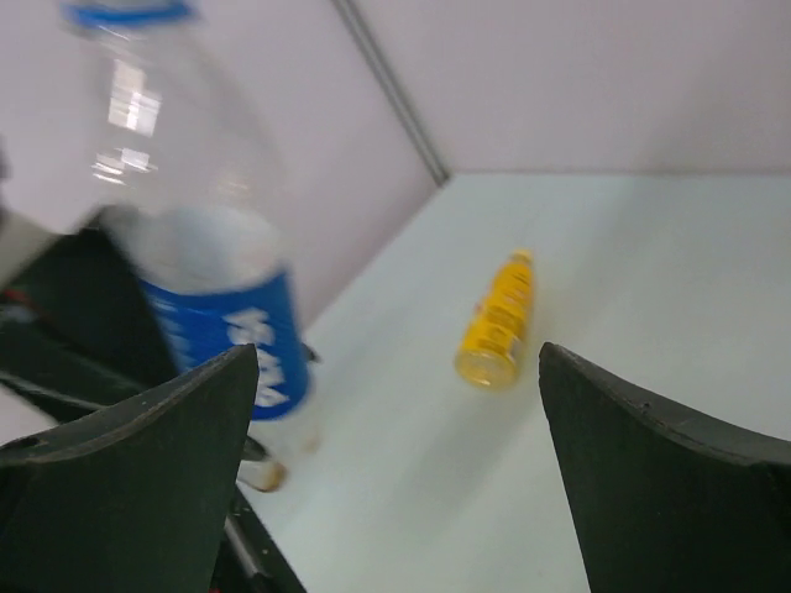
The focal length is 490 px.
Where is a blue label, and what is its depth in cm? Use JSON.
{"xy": [202, 326], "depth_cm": 17.3}
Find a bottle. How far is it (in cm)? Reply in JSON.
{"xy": [490, 352], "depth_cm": 52.8}
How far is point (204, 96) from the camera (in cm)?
14.0
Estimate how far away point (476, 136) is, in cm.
89.3
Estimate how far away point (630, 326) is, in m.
0.532
